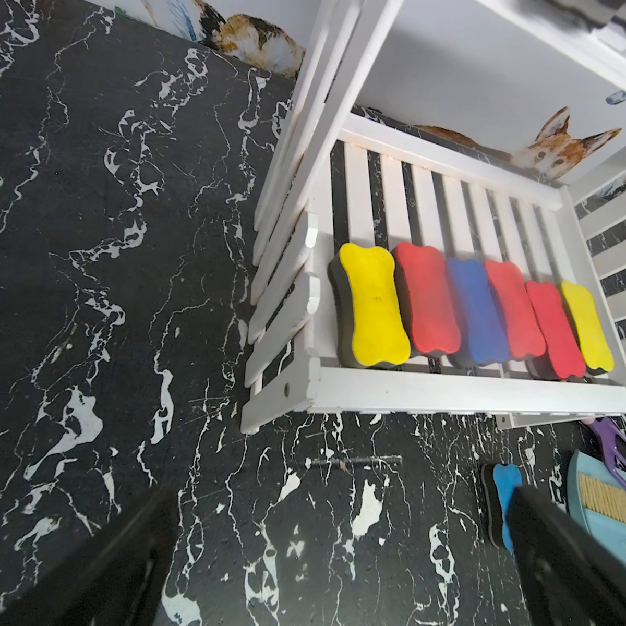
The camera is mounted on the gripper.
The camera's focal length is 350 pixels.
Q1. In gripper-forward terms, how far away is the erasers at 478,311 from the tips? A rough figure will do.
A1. ~0.14 m.

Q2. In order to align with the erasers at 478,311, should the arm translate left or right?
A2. Right.

